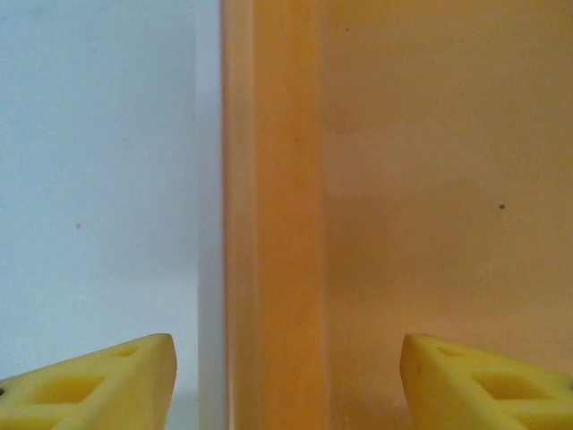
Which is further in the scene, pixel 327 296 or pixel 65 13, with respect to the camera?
pixel 65 13

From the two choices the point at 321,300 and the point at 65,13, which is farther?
the point at 65,13

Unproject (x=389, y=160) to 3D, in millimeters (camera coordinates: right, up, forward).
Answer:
(38, 22, 132)

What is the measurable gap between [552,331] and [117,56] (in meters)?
0.200

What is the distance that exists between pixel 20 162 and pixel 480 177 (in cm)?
18.9

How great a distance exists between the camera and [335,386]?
12.9 centimetres

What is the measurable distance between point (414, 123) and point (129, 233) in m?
0.122

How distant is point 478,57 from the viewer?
13.0cm

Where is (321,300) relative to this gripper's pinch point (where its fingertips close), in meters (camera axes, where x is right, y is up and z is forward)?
(0.012, 0.005, 0.037)

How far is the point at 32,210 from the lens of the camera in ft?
0.496

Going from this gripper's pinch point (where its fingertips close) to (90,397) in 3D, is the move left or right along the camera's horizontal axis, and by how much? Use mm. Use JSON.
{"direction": "left", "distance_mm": 35}

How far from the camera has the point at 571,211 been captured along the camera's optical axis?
123mm

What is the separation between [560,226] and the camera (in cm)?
12.4

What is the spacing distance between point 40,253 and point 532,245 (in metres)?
0.195

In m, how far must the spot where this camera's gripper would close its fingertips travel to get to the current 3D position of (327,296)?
0.041

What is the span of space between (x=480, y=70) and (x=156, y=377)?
0.479ft

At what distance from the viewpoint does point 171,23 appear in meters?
0.145

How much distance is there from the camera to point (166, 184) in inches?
5.66

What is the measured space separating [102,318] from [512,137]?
0.574 feet

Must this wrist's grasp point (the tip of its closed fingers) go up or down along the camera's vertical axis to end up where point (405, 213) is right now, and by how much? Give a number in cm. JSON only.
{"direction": "up", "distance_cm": 3.7}

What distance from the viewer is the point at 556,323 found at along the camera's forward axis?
12.2cm

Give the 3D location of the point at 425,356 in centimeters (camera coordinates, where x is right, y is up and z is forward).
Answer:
(3.1, -3.1, 7.9)

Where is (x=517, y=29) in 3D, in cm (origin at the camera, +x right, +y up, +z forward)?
(8.5, 7.0, 12.9)

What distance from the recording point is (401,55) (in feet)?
0.438
